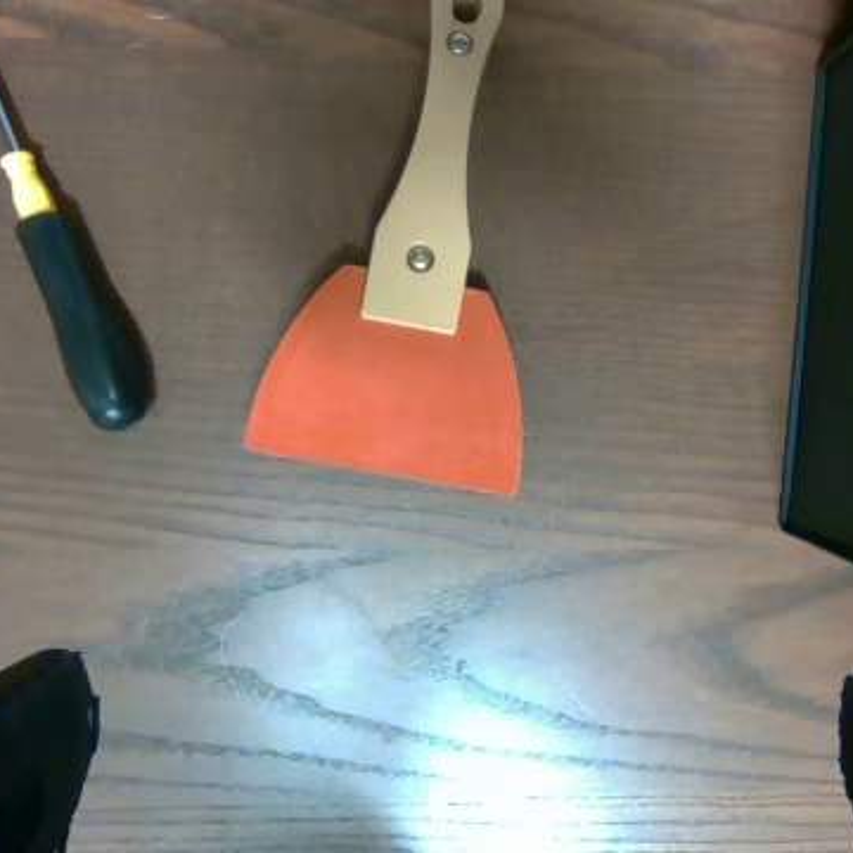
[request] How far forward until the jaws are level with the beige handle at [422, 245]? Tell me briefly.
[reply] About 19.6 centimeters.
[request] State the lateral offset of the black screwdriver at [105, 358] with respect to the gripper tips. Tell me briefly.
[reply] That's 12.3 centimeters to the left.
[request] If we only count the gripper's forward direction, how far is the black screwdriver at [105, 358] from the fingertips? Tell me briefly.
[reply] Approx. 17.0 centimeters.
[request] Before grasping the beige handle at [422, 245], should you move the gripper right? (yes/no)
[reply] no
